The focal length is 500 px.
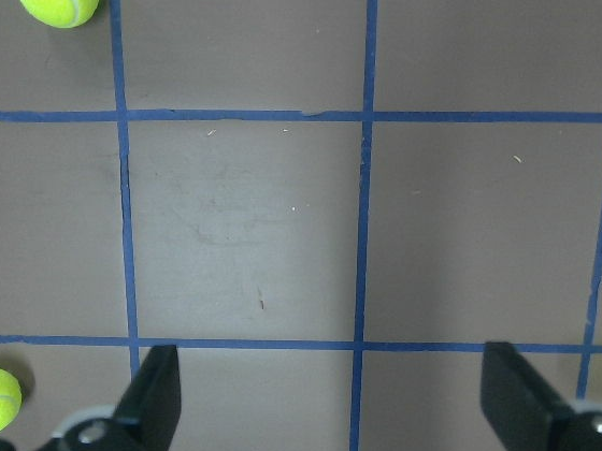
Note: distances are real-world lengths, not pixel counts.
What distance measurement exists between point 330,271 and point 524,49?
279 mm

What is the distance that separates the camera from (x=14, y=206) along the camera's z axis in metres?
0.51

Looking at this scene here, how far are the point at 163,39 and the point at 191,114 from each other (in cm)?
7.3

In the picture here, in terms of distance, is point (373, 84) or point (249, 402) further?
point (249, 402)

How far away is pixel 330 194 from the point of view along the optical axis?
50.1 cm

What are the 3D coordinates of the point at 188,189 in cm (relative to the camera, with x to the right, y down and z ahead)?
(-11.2, -3.6, 50.0)

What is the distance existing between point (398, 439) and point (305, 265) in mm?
223

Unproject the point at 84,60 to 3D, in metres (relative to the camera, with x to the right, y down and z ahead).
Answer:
(-0.207, -0.158, 0.478)

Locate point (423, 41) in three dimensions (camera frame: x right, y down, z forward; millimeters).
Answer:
(114, -172, 473)

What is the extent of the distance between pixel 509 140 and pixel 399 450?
35.0cm

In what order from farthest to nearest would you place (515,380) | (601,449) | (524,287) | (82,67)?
(524,287) → (82,67) → (515,380) → (601,449)

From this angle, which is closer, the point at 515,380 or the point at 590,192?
the point at 515,380

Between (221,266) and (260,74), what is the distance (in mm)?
195

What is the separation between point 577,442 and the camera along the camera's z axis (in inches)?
3.73

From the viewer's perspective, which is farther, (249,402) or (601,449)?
(249,402)

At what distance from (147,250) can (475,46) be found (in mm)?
376

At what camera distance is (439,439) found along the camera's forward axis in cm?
55.1

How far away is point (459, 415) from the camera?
545 millimetres

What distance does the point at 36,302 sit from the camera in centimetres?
52.5

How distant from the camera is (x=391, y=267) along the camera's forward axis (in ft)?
1.69

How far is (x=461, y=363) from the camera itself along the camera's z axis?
0.53m

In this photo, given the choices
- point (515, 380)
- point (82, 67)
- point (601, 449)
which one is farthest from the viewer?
point (82, 67)

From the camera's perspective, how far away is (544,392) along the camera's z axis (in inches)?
4.49
